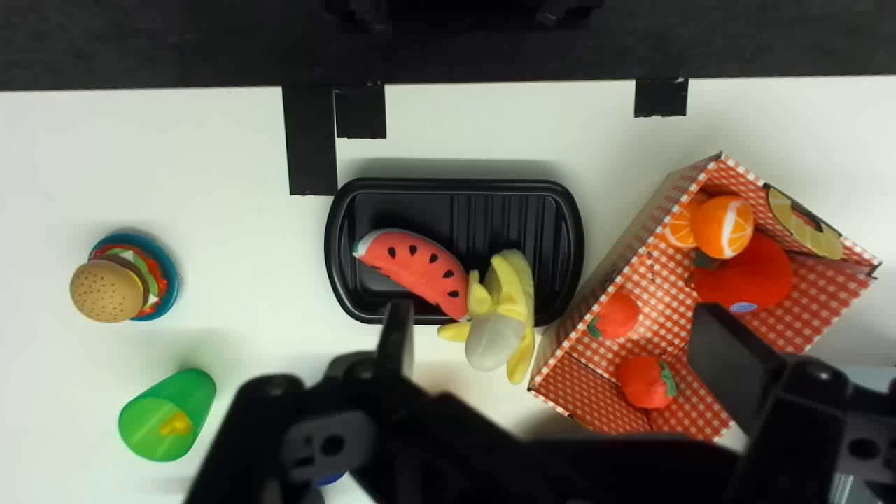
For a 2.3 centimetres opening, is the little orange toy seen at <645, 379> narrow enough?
No

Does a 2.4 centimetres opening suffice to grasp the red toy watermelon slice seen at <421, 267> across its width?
No

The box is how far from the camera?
44.4 centimetres

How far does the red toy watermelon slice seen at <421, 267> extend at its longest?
11.1 centimetres

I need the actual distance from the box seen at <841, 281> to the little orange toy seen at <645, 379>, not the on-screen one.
18.9 centimetres

